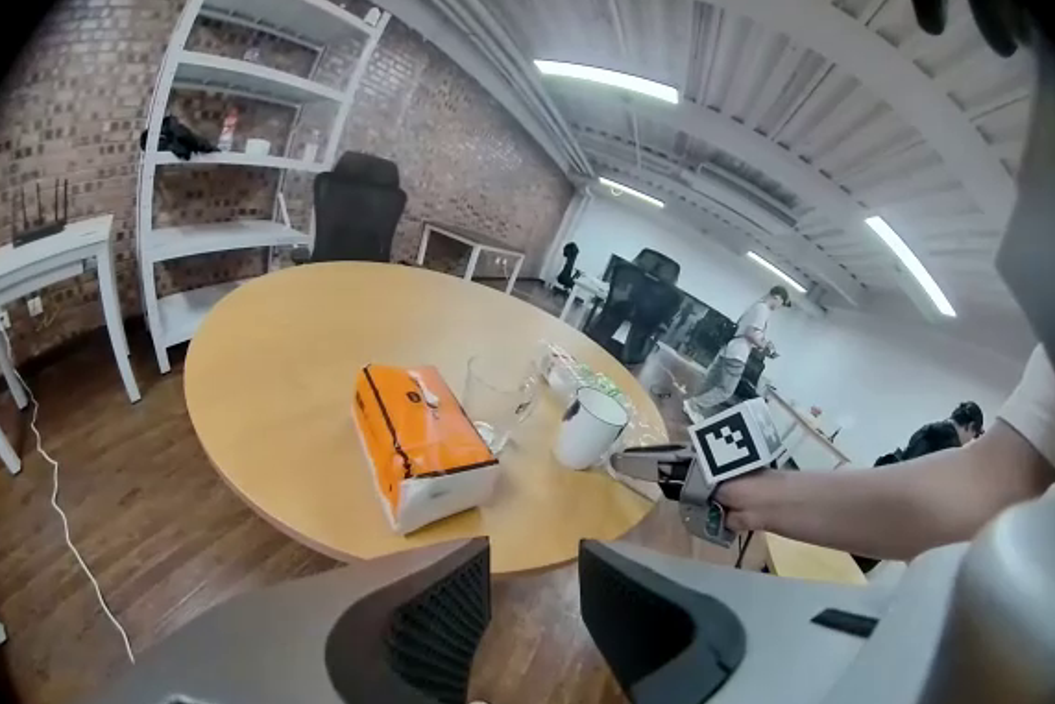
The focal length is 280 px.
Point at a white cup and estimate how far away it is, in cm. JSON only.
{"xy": [592, 424], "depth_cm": 32.4}
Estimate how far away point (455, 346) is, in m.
0.54
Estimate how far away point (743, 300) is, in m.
4.55
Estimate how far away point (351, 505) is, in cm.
21.1
